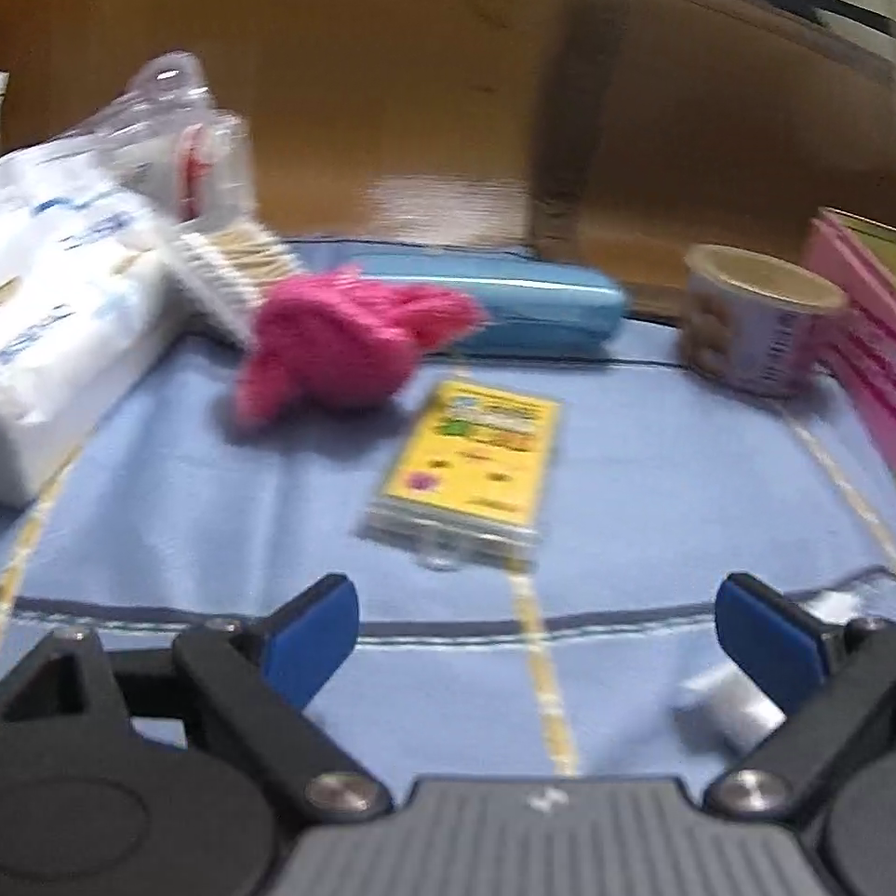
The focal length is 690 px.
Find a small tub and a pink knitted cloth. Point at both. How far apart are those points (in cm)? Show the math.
Small tub: at (764, 320), depth ≈ 32.1 cm
Pink knitted cloth: at (345, 343), depth ≈ 23.8 cm
Offset in the image plane ≈ 17.8 cm
Depth offset = 32.1 - 23.8 = 8.3 cm
Distance = sqrt(offset in the image plane^2 + depth offset^2) = sqrt(17.8^2 + 8.3^2) = 19.6 cm
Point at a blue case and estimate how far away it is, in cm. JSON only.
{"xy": [531, 315], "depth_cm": 32.0}
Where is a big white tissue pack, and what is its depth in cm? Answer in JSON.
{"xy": [10, 334], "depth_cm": 17.6}
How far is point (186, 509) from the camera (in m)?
0.198
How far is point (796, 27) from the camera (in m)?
0.495
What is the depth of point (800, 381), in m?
0.342
